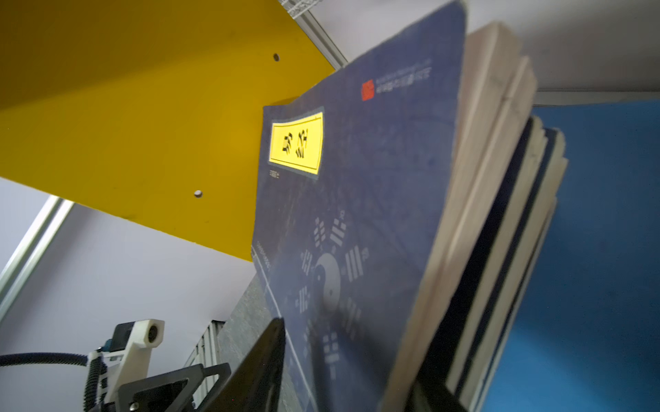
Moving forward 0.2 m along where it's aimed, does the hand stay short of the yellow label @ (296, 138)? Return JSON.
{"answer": false}
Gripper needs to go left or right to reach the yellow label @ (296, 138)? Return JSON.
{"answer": "left"}
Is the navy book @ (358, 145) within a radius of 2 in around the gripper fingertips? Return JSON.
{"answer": false}
